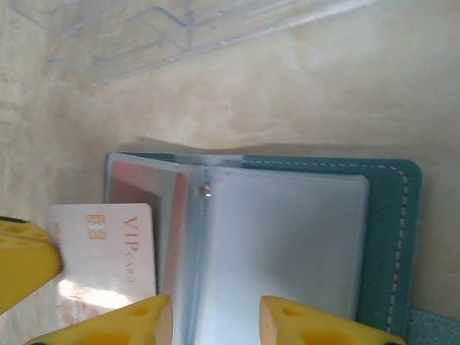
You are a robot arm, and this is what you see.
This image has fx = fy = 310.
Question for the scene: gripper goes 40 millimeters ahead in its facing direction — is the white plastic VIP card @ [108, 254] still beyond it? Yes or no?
yes
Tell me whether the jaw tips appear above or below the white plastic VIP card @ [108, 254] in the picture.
In the picture, the jaw tips are below the white plastic VIP card @ [108, 254].
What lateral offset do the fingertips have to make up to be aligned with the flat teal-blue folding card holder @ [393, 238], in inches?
1.9 inches right, approximately.
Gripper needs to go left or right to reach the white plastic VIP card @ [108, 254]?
Left, judging by the image.
